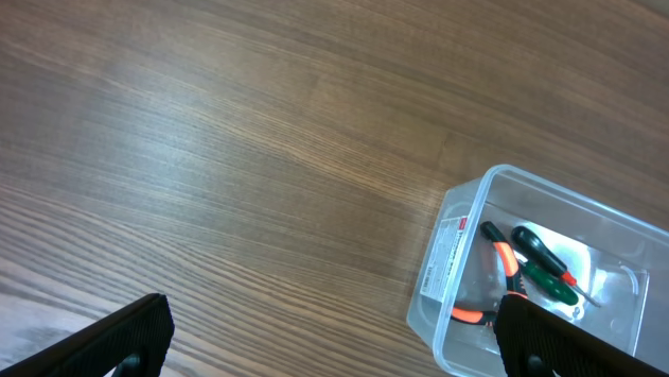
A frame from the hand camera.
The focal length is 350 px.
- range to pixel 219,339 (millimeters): 342
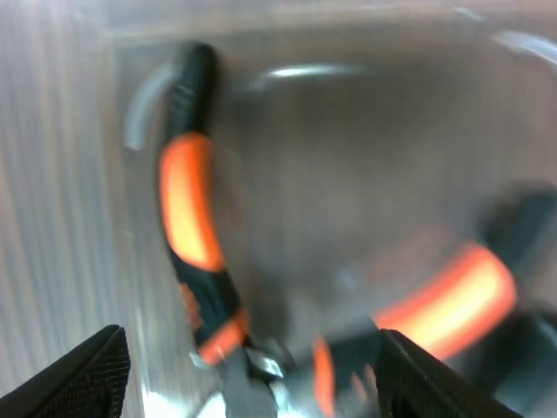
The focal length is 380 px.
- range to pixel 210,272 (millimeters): 109
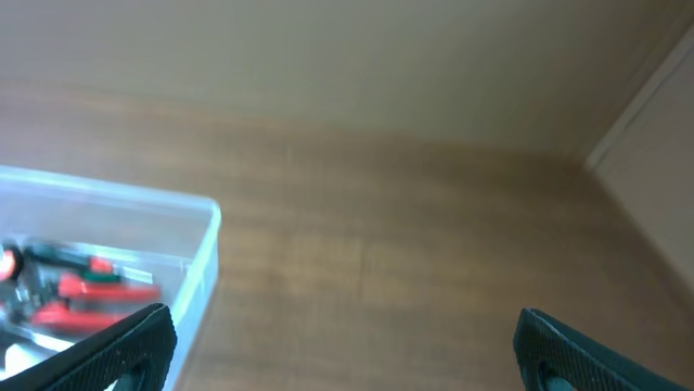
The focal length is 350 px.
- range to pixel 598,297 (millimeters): 472
